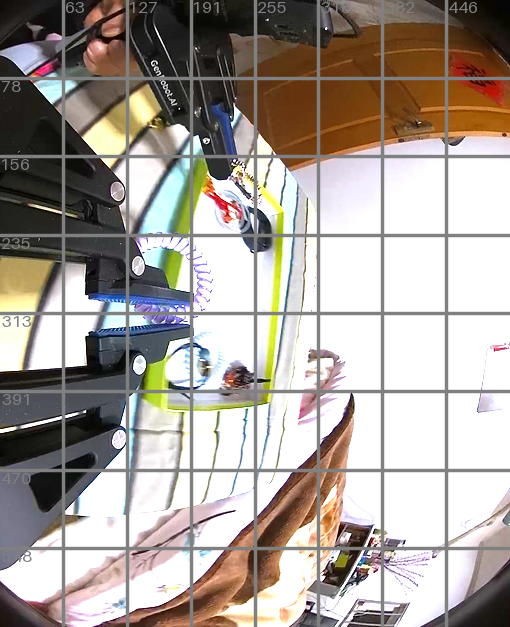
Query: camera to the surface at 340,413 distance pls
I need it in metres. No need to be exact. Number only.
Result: 0.58
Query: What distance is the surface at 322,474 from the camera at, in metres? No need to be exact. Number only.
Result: 0.49
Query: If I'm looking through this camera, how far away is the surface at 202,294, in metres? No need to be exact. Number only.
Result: 0.14
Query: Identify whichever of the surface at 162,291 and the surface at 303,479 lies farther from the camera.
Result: surface at 303,479
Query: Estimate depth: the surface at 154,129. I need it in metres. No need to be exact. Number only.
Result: 0.20
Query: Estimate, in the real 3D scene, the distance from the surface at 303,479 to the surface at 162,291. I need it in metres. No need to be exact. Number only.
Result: 0.59
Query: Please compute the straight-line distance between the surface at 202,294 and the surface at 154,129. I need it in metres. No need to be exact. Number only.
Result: 0.22
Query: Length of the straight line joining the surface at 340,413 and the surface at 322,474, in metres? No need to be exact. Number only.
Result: 0.17
